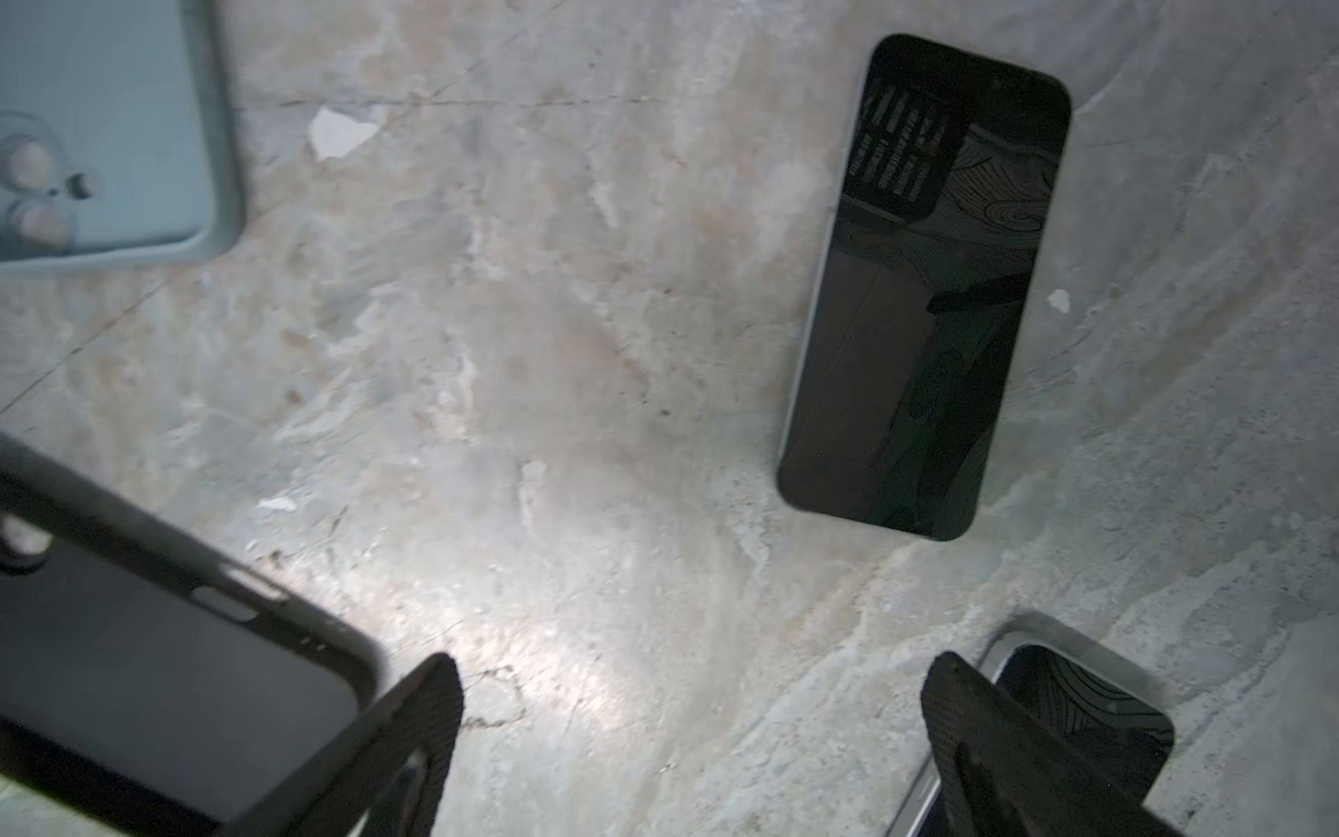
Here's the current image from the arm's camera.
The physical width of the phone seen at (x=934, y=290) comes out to 6.8 cm.
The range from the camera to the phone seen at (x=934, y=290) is 15.5 cm.
